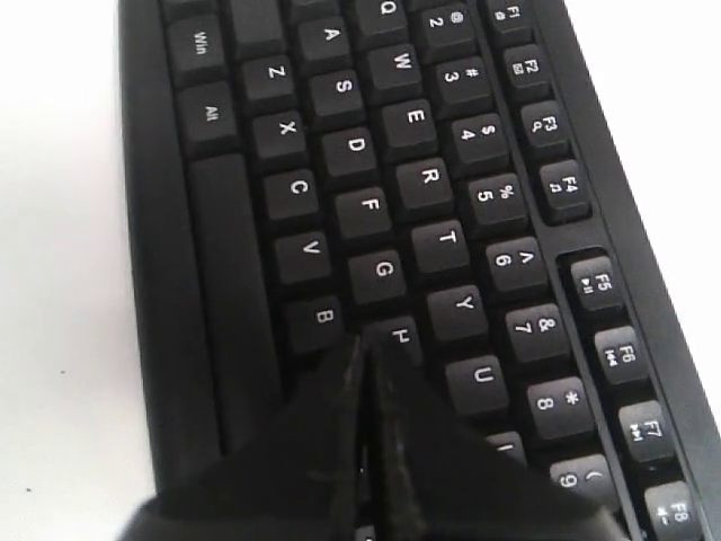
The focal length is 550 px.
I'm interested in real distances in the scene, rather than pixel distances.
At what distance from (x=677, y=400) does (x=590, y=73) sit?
105 millimetres

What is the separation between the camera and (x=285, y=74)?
17.1 cm

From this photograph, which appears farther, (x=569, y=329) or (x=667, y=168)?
(x=667, y=168)

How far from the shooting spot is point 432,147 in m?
0.16

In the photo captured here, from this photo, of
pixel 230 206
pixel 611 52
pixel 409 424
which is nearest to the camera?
pixel 409 424

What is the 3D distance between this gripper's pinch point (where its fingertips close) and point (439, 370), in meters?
0.03

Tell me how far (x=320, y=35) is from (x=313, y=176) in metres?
0.05

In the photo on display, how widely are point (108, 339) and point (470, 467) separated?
13.8 centimetres

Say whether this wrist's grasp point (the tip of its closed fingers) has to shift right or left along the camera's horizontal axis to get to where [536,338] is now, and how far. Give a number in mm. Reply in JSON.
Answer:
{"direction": "right", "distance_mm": 45}

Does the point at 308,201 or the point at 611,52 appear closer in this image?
the point at 308,201

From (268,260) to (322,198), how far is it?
0.94 inches

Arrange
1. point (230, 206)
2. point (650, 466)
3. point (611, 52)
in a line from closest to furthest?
point (650, 466)
point (230, 206)
point (611, 52)

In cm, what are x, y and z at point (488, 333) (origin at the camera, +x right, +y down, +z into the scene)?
(3.4, 2.3, 14.9)

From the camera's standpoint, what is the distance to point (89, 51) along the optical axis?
19.5 centimetres

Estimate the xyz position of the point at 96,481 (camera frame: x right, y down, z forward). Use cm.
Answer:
(-7.5, 6.7, 16.1)

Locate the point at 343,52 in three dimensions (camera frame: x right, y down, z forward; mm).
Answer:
(-5, -61, 173)

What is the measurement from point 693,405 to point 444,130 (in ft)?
0.33

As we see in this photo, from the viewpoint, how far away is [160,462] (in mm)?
151

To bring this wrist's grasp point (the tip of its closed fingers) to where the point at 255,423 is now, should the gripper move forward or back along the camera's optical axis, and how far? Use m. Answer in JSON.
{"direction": "forward", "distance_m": 0.026}

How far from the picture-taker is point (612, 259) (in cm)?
15.4

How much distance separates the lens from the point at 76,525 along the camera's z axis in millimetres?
158

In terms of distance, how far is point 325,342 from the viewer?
0.15 meters

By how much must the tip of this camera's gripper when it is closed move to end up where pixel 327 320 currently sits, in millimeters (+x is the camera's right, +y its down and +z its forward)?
(-10, -14, 31)

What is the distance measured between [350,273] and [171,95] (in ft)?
0.27

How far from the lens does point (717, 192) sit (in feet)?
0.57

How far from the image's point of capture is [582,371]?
14.7 cm

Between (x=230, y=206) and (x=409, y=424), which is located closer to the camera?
(x=409, y=424)
